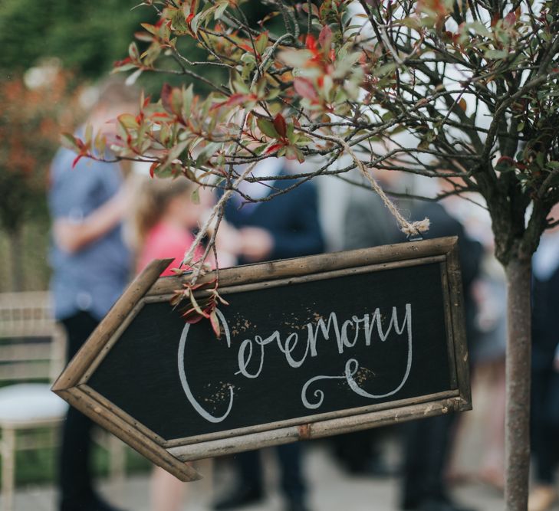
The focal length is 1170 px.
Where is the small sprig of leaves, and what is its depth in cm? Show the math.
Position in the image: (199, 302)
Endpoints: (179, 289), (221, 332)
Size in the image = √((221 − 179)² + (332 − 289)²) = 60 px
Real size ≈ 5.8 cm
Depth = focal length × real size / size in the image = 1170 × 5.8 / 60 = 113.1 cm
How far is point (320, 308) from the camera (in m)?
1.175
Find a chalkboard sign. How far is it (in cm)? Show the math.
Position in the image: (280, 354)
Endpoints: (59, 394), (461, 317)
Size in the image = √((461 − 59)² + (394 − 317)²) = 409 px
Real size ≈ 40.8 cm
Depth = focal length × real size / size in the image = 1170 × 40.8 / 409 = 116.7 cm
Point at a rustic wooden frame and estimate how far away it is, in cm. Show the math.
Position in the image: (289, 427)
Endpoints: (62, 396), (461, 316)
Size in the image = √((461 − 62)² + (396 − 316)²) = 407 px
Real size ≈ 40.2 cm
Depth = focal length × real size / size in the image = 1170 × 40.2 / 407 = 115.6 cm
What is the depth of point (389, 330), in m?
1.195
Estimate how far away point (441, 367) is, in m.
1.212
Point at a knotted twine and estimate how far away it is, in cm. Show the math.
Position in the image: (385, 198)
Endpoints: (336, 139), (419, 235)
Size in the image = √((419 − 336)² + (235 − 139)²) = 127 px
Real size ≈ 12.7 cm
Depth = focal length × real size / size in the image = 1170 × 12.7 / 127 = 117.0 cm
